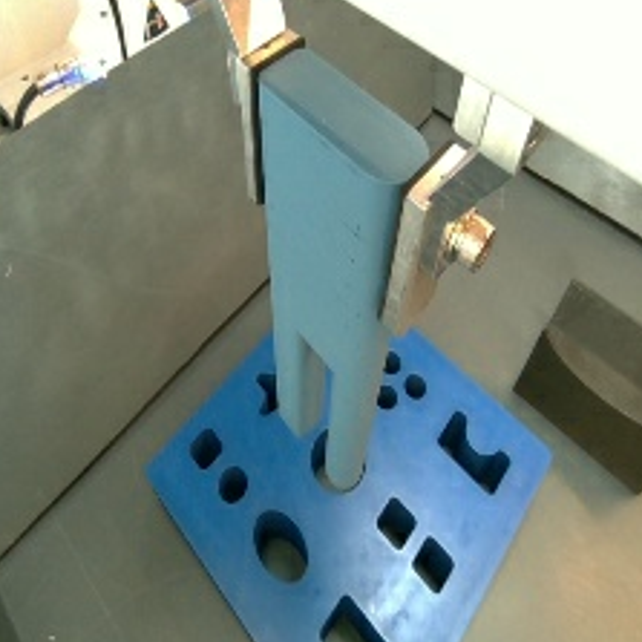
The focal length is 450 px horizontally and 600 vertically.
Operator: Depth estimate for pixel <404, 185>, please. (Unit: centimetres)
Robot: 11.5 cm
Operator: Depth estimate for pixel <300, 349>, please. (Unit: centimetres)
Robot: 20.0 cm
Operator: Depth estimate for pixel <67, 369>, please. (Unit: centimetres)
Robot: 38.4 cm
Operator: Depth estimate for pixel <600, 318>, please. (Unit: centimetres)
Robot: 40.6 cm
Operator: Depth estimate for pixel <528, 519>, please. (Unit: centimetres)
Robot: 39.0 cm
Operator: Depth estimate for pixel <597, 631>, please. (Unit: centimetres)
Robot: 35.1 cm
